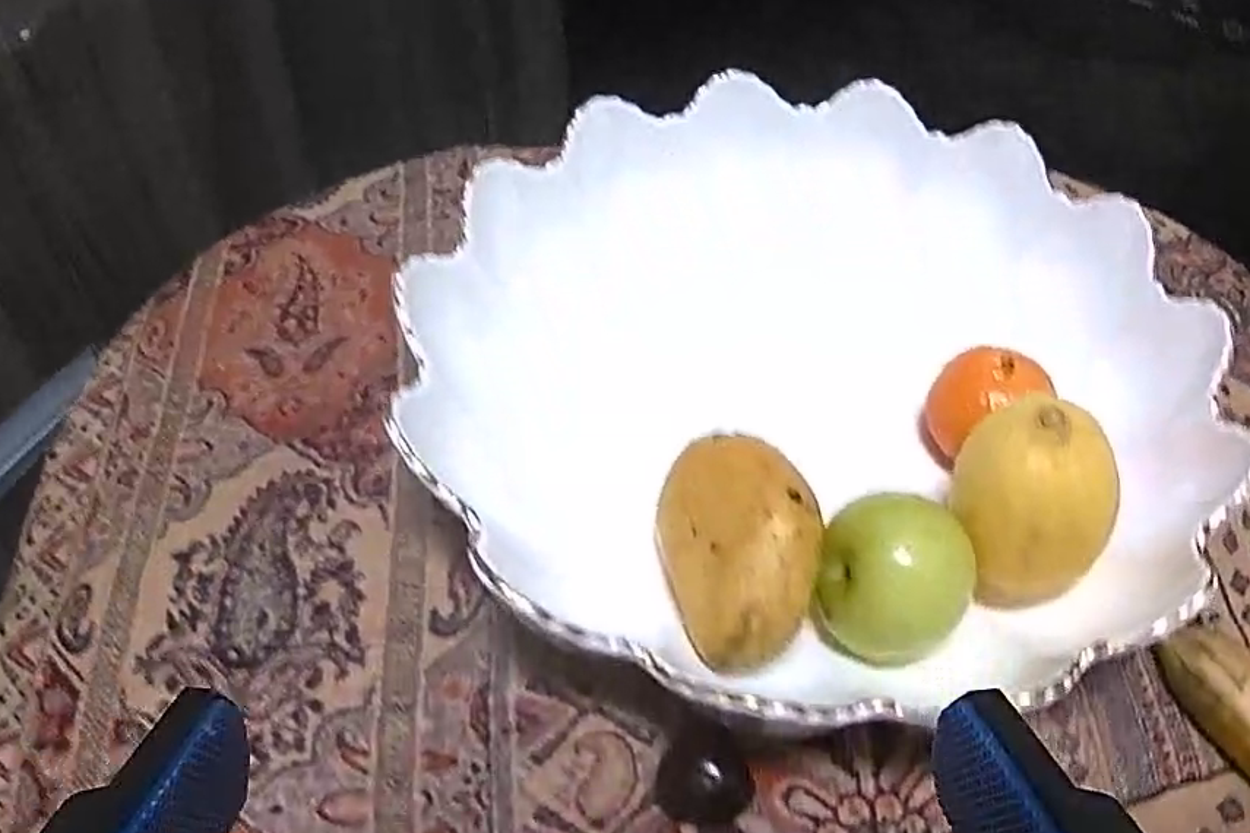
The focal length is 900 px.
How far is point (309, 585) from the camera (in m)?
0.290
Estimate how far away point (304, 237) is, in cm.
41.8
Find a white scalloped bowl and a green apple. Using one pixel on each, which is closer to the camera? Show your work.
White scalloped bowl: at (747, 244), depth ≈ 36.6 cm
Green apple: at (894, 576), depth ≈ 23.1 cm
Compare the depths: 23.1 < 36.6
Closer: green apple
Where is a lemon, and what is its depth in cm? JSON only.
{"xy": [1035, 501], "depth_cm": 22.8}
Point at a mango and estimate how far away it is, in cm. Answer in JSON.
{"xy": [736, 548], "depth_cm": 23.7}
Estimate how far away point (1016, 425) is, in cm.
23.4
